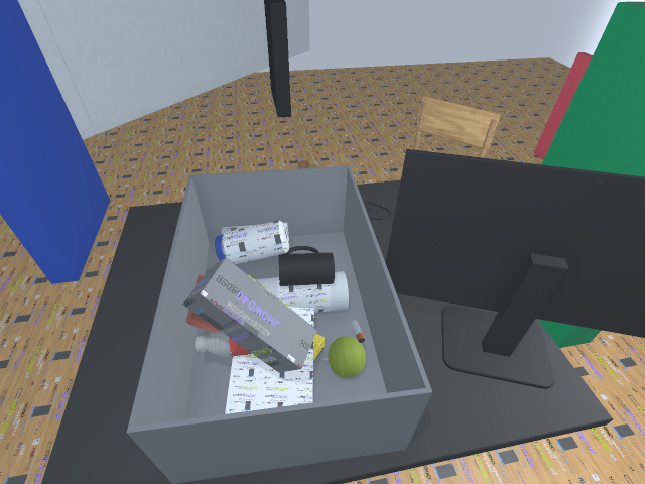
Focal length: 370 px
Measured point to point, the box at x=252, y=317 and the mug at x=305, y=267 are 8.6 inches apart.
The monitor at x=518, y=256 and the jar at x=253, y=242 are 19.3 inches apart.
The distance of the point at x=331, y=207 from the point at x=214, y=370 is about 20.0 inches.
The distance of the point at x=304, y=295 from the point at x=382, y=373 is about 8.9 inches.
The distance between the camera and the monitor at x=518, y=256 comes out to 24.9 inches.
A string stretched from the point at x=488, y=432 to the point at x=212, y=412 would measure 20.2 inches.
The range from the camera to the mug at x=305, y=267 is 29.9 inches.
